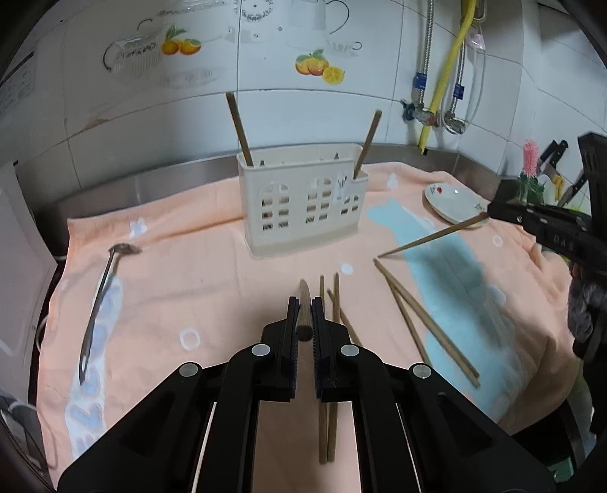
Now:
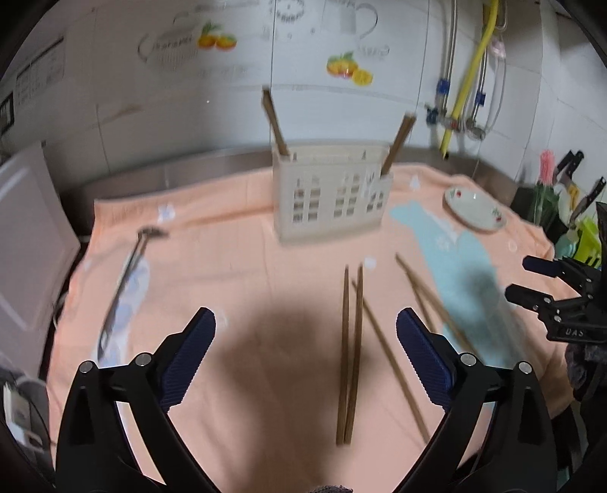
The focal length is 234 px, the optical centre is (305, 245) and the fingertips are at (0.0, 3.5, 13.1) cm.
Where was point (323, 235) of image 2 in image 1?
[296, 243]
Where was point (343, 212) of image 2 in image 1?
[315, 218]
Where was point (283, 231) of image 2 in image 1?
[254, 241]
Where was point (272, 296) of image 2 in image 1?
[244, 310]
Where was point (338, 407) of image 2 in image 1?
[319, 422]
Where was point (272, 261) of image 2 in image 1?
[243, 273]
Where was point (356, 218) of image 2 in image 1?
[330, 222]
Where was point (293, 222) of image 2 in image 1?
[262, 231]
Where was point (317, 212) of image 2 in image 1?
[288, 220]
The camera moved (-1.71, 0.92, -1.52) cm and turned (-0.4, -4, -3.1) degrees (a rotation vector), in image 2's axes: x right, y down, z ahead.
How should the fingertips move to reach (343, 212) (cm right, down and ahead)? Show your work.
Match in image 1: (315, 218)
Lens distortion: small
Corrected for the turn = (315, 218) rotated by (0.4, 4, 3.1) degrees = (333, 217)
Disparity in x = 333 - 343 = -10 px
Pixels from centre = 333 - 305 = 28 px
Depth = (focal length * move right - pixels from centre * move ahead) / disparity = (234 * (-1.71) - 28 * (-1.52)) / (-10) = (-400.14 - (-42.56)) / (-10) = -357.58 / (-10) = 35.8 cm
Right of the camera = (x - centre x) * depth / focal length = (343 - 305) * 35.8 / 234 = 5.8 cm
Down from the camera = (y - centre y) * depth / focal length = (212 - 245) * 35.8 / 234 = -5.0 cm
Offset = (right, down, depth) - fingertips = (5.8, -5.0, 35.8) - (0.0, 3.5, 13.1) = (5.8, -8.5, 22.7) cm
Between the fingers? no
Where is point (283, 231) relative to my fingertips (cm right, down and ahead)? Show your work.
Match in image 1: (254, 241)
Lens distortion: too large to triangulate
Depth ~ 34.6 cm
Right of the camera = (x - centre x) * depth / focal length = (283 - 305) * 34.6 / 234 = -3.3 cm
Down from the camera = (y - centre y) * depth / focal length = (231 - 245) * 34.6 / 234 = -2.1 cm
Offset = (right, down, depth) - fingertips = (-3.3, -2.1, 34.6) - (0.0, 3.5, 13.1) = (-3.3, -5.6, 21.5) cm
Between the fingers? no
